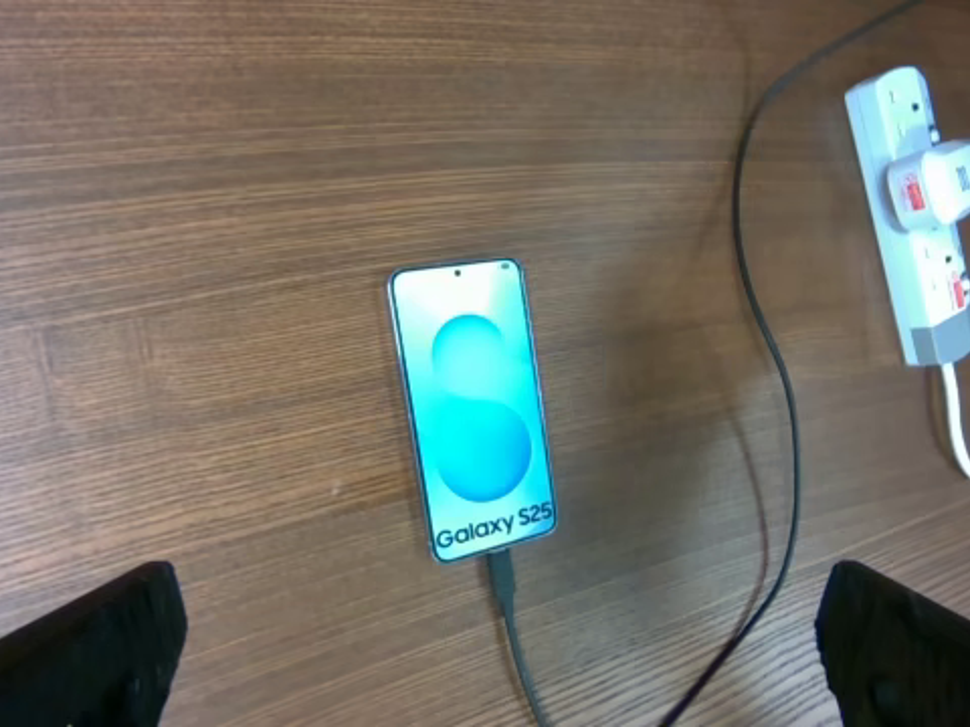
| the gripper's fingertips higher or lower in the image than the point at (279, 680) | higher |
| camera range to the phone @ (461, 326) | 0.326 metres |
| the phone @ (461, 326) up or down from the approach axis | down |
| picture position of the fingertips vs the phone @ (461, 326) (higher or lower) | lower |
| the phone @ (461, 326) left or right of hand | left |
